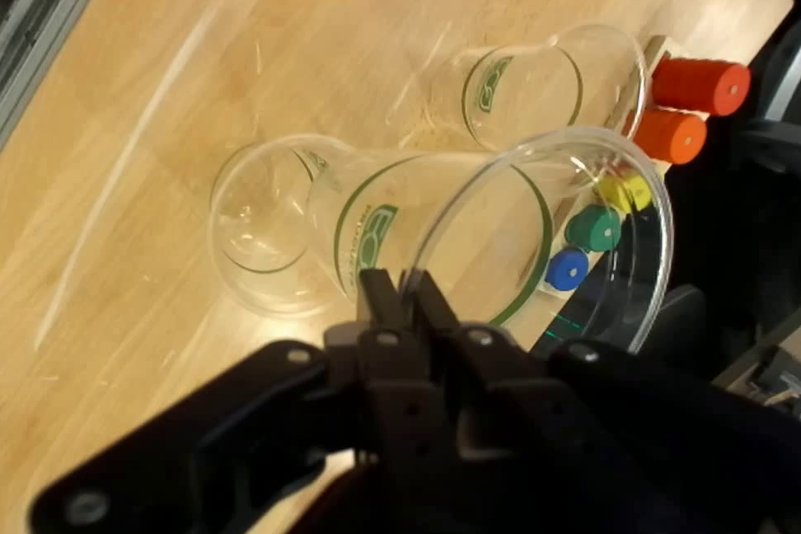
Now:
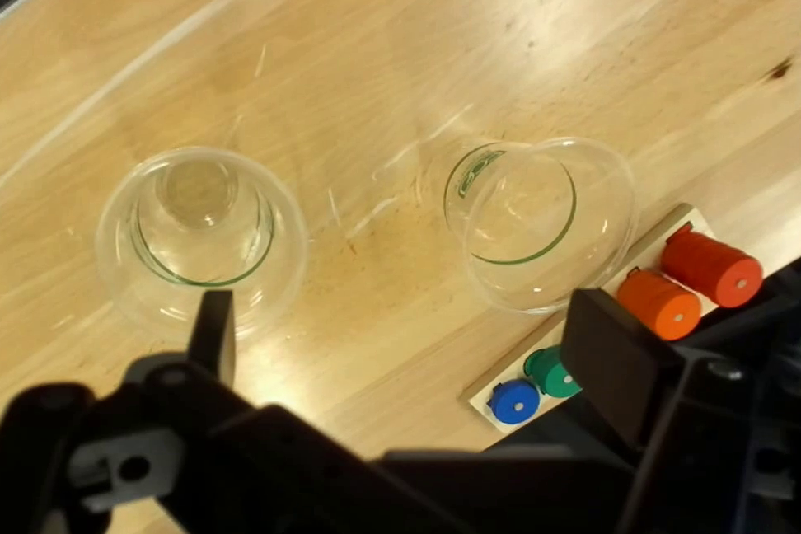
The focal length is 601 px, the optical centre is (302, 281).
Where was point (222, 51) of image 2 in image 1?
[224, 62]
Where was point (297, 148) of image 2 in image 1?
[315, 123]
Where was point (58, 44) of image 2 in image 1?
[80, 114]
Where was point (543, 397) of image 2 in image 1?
[589, 256]
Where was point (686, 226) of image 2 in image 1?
[665, 55]
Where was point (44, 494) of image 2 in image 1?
on the gripper
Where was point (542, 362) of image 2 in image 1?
[581, 224]
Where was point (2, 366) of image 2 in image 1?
[130, 418]
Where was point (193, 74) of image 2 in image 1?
[206, 93]
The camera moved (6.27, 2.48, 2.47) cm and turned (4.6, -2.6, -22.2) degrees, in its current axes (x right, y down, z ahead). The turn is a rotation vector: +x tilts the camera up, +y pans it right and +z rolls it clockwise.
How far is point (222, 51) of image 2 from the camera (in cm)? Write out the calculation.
In image 1: (224, 62)
Lens distortion: small
Without the rotation = (224, 62) rotated by (-4.6, 2.6, 22.2) degrees = (329, 107)
Shift in x = 329 - 222 = 107 px
Pixels from centre = 329 - 302 = 27 px
Depth = (focal length · move right - pixels from centre · move ahead) / shift = (601 · 6.27 - 27 · 2.47) / 107 = (3768.27 - 66.69) / 107 = 3701.58 / 107 = 34.6 cm
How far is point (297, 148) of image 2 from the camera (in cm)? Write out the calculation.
In image 1: (315, 123)
Lens distortion: small
Without the rotation = (315, 123) rotated by (-4.6, 2.6, 22.2) degrees = (390, 193)
Shift in x = 390 - 297 = 93 px
Pixels from centre = 390 - 302 = 88 px
Depth = (focal length · move right - pixels from centre · move ahead) / shift = (601 · 6.27 - 88 · 2.47) / 93 = (3768.27 - 217.36) / 93 = 3550.91 / 93 = 38.2 cm
